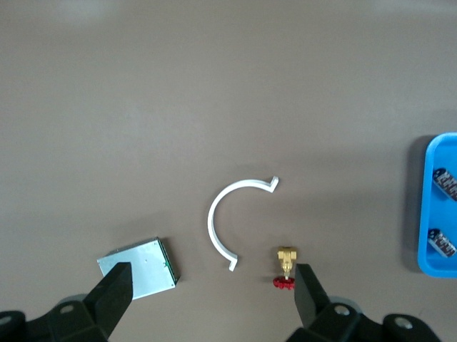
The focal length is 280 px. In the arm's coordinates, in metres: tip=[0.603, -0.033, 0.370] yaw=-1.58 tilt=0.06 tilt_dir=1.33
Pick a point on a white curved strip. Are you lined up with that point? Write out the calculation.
White curved strip: at (248, 183)
Spot straight below the gripper: (237, 191)
Offset right in the image ≈ 0.021 m
Offset up in the image ≈ 0.018 m
Image right, in the arm's axes = (cos(yaw), sin(yaw)) = (cos(-1.58), sin(-1.58)) = (-0.009, -1.000)
Image up, in the arm's axes = (-sin(yaw), cos(yaw)) = (1.000, -0.009)
Move = offset right * image right + offset up * image up = 0.021 * (-0.009, -1.000) + 0.018 * (1.000, -0.009) = (0.018, -0.021) m
Goal = tip + move = (0.603, -0.033) + (0.018, -0.021) = (0.621, -0.054) m
Length of the move = sqrt(0.018^2 + (-0.021)^2) = 0.028 m
Lined up (within 0.02 m)? 0.028 >= 0.02, so no
